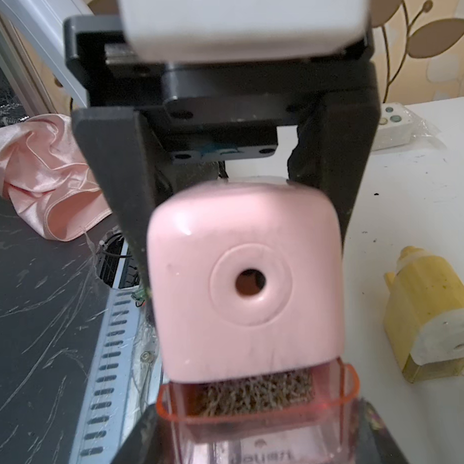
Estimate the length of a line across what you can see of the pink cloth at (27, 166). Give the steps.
Real span ≈ 17.6 cm
Opposite edges: (9, 125), (60, 241)
Apparent span = √((60 − 9)² + (241 − 125)²) = 127 px
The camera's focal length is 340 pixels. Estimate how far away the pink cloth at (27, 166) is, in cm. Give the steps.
Depth = focal length × real span / apparent span = 340 × 17.6 / 127 = 47.1 cm
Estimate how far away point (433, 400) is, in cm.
27.0
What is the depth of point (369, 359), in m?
0.297
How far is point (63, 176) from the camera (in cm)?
48.5
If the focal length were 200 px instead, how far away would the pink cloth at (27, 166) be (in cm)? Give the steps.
Depth = focal length × real span / apparent span = 200 × 17.6 / 127 = 27.7 cm
